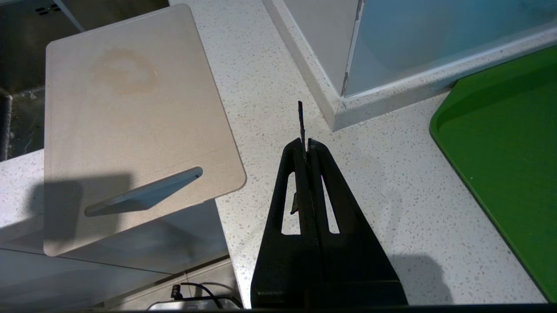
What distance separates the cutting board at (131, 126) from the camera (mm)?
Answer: 395 mm, roughly.
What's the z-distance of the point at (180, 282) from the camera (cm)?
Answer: It's about 110.7 cm away.
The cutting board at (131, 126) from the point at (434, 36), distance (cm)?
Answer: It comes to 40.3 cm.
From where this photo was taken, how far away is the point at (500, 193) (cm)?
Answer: Close to 32.7 cm.
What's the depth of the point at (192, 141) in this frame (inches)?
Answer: It's roughly 15.0 in from the lens.
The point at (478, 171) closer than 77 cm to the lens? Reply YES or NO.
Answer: YES.
